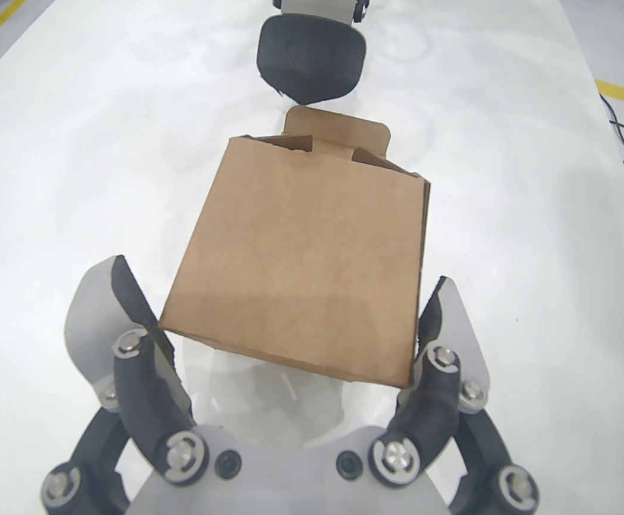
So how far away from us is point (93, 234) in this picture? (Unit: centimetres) approximately 17.7 cm
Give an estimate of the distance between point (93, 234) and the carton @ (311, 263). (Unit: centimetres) approximately 16.6 cm
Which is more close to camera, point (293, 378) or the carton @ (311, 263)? the carton @ (311, 263)
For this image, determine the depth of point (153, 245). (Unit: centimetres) approximately 17.8 cm
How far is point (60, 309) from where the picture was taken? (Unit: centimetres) approximately 15.6 cm
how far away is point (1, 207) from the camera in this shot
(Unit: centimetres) approximately 17.7 cm
